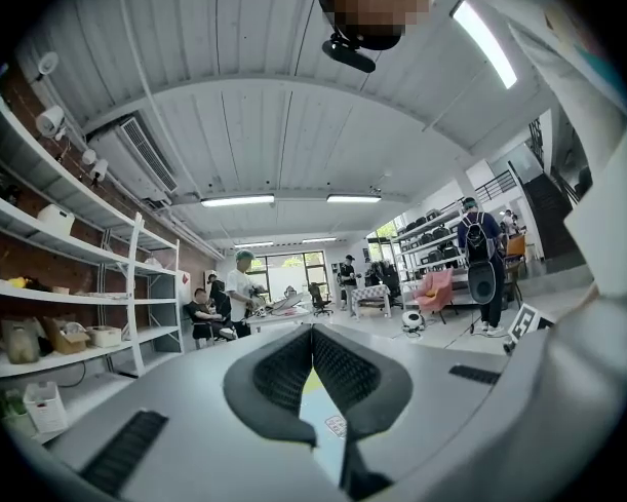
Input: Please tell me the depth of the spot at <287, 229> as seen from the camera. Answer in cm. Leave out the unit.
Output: 453.7
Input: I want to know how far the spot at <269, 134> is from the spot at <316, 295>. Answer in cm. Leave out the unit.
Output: 433.2
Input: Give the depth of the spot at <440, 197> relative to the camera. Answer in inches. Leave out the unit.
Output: 219.9
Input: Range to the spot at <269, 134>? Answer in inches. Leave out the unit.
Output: 64.4
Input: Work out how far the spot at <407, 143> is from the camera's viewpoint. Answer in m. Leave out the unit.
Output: 1.936
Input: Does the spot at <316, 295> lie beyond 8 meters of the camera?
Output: No.
